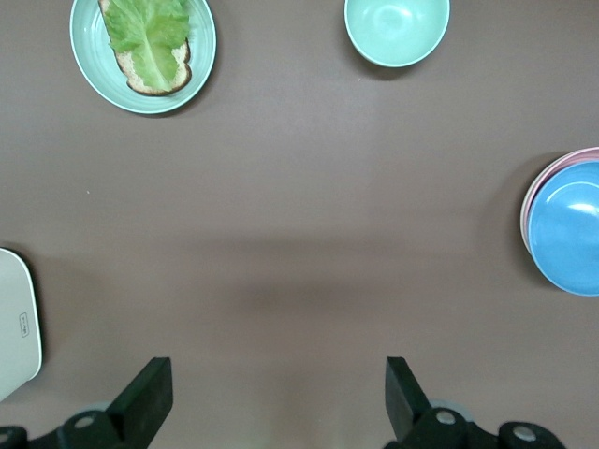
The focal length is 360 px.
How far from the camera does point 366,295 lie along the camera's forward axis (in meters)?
0.582

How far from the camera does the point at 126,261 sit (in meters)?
0.576

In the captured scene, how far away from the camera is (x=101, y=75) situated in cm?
51.3

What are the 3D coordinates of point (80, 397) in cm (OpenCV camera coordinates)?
(-38.5, 29.2, 62.3)

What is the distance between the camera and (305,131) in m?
0.535

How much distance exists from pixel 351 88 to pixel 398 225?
0.217 meters

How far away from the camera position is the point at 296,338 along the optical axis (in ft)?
1.957

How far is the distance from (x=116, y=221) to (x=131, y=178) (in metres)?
0.073

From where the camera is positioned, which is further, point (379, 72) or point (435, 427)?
point (379, 72)

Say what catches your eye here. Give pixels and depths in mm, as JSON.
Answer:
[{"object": "blue plate", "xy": [571, 238], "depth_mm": 554}]

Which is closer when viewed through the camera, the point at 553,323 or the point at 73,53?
the point at 73,53

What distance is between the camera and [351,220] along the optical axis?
55.9cm

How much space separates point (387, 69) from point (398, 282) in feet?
1.058

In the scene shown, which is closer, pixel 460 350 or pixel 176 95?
pixel 176 95

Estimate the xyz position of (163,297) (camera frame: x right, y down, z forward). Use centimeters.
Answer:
(-22.6, 11.3, 58.7)

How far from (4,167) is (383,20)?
601 mm

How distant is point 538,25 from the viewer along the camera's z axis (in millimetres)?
507

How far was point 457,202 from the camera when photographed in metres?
0.555
